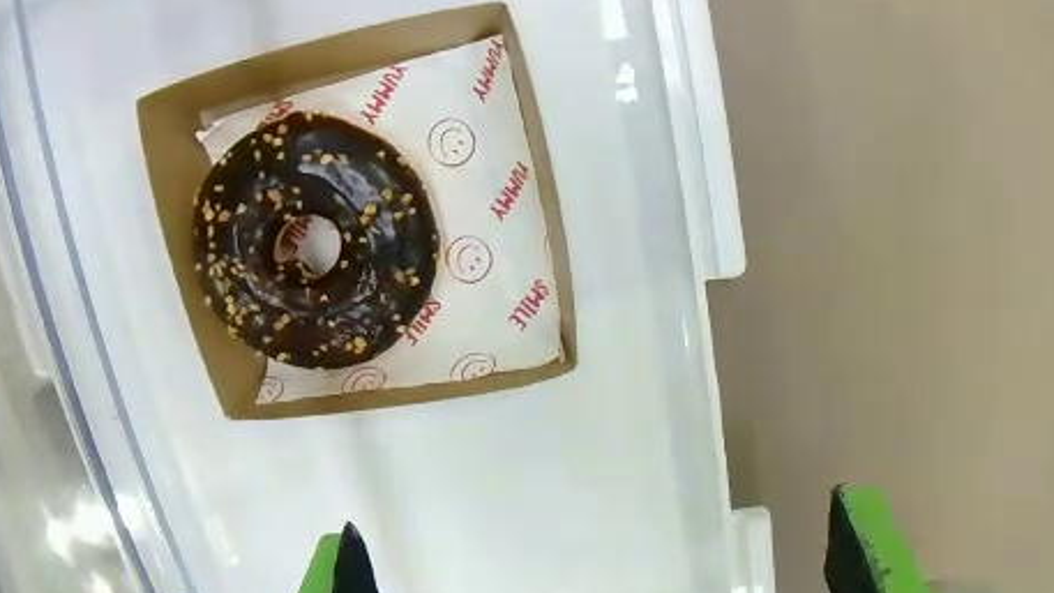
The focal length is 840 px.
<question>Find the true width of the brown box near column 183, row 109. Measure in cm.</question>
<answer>14.8 centimeters</answer>
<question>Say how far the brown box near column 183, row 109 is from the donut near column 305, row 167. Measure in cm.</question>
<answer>5.5 centimeters</answer>
